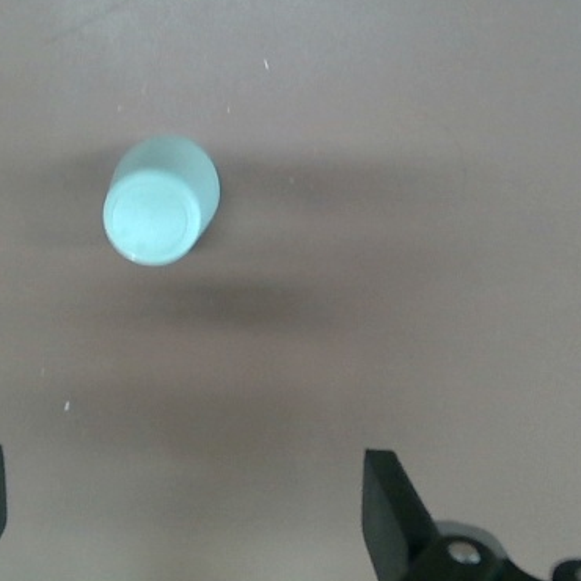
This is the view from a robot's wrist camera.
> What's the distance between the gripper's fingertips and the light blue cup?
199 millimeters
